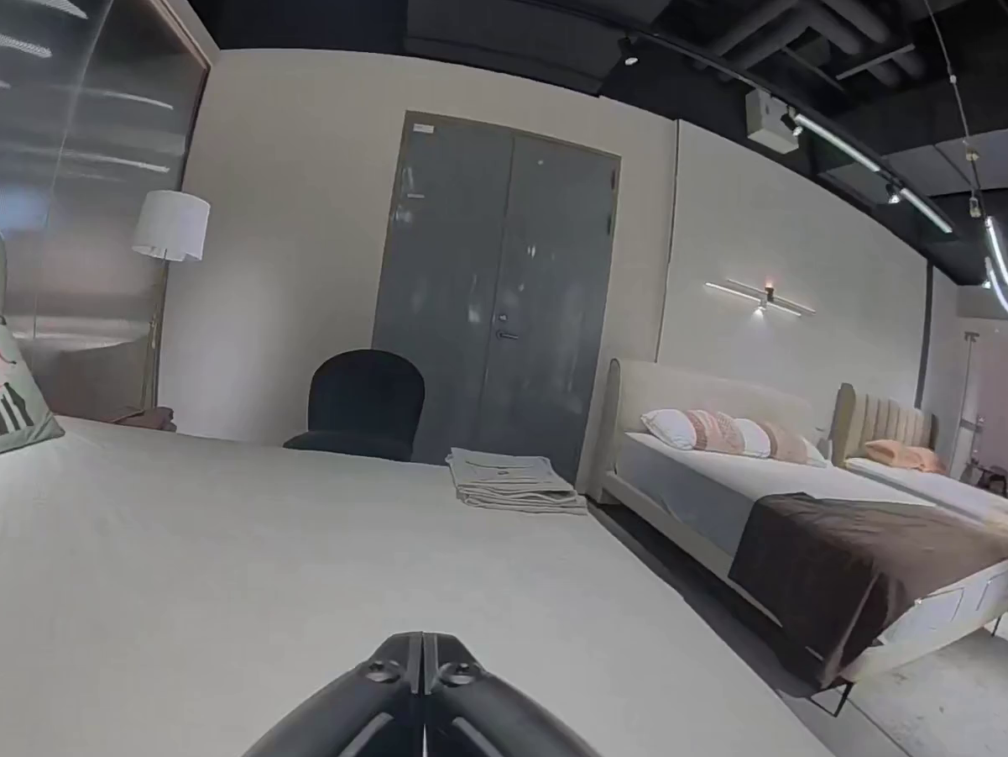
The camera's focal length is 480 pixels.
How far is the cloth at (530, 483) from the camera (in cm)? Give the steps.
Physical size ≈ 29.5 cm
Opposite edges: (452, 476), (573, 488)
Size in the image = √((573 - 452)² + (488 - 476)²) = 122 px
Distance from the camera = focal length × physical size / size in the image = 480 × 29.5 / 122 = 116.1 cm
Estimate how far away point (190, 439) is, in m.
1.23
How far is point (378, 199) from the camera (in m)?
2.63
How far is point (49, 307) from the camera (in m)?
1.55
